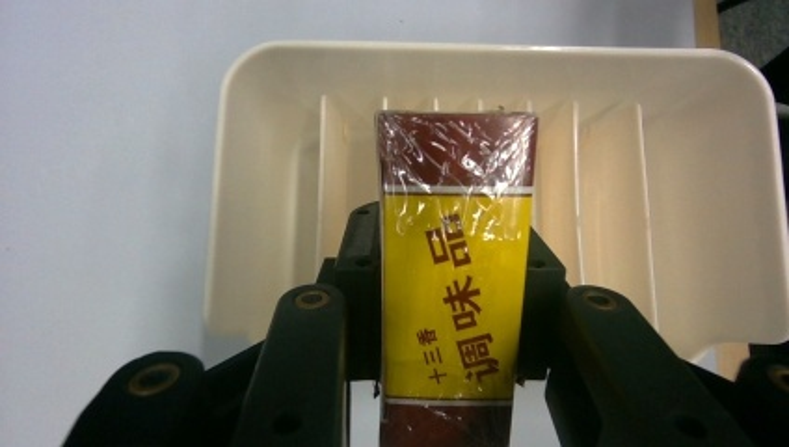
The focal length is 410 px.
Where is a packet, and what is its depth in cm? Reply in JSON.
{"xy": [456, 157], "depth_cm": 7.3}
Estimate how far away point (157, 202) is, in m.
0.259
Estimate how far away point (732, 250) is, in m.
0.183
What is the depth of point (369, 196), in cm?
25.4
